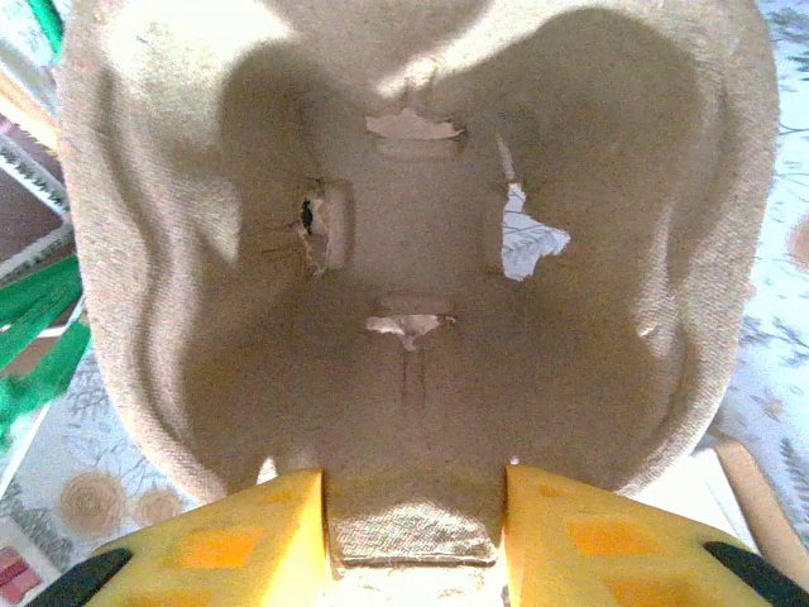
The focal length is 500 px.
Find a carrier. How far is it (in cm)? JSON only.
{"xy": [416, 277], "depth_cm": 12.0}
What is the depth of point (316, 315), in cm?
11.3
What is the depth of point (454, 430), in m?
0.095
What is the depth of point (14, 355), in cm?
15.6
